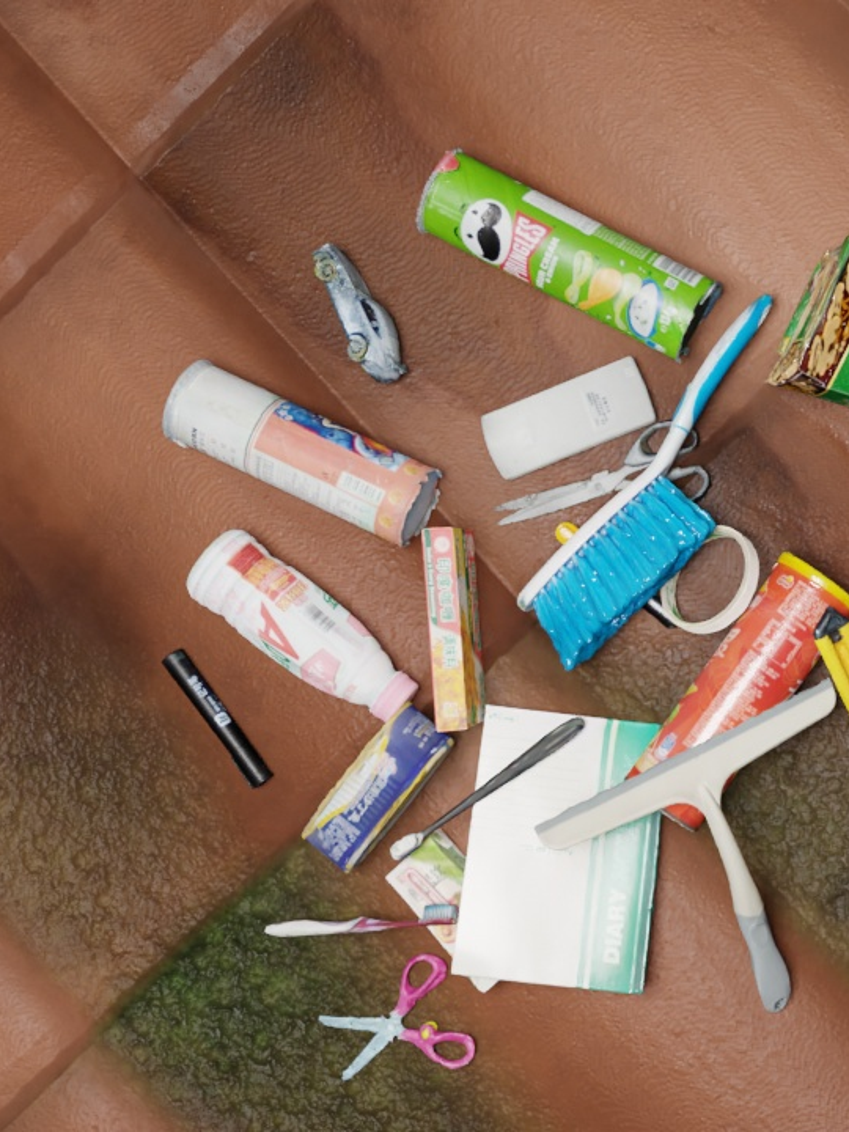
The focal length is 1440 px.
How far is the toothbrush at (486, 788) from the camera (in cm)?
111.9
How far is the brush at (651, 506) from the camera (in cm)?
110.9
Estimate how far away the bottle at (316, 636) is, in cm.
115.4
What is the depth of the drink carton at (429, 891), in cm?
114.6
